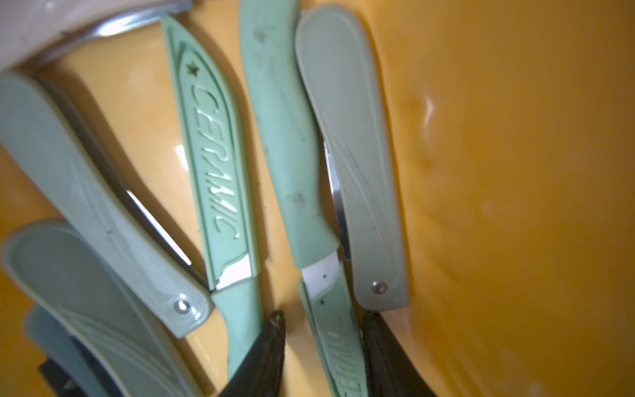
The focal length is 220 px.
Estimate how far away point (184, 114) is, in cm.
6.7
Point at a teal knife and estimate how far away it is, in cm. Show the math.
Pixel: (208, 113)
Opposite edges: (194, 197), (249, 187)
Apparent span = √((249 − 194)² + (197 − 187)²) = 56 px
True span ≈ 1.8 cm
Distance = focal length × true span / apparent span = 220 × 1.8 / 56 = 7.1 cm
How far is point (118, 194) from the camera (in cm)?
7.8
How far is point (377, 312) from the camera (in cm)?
8.8
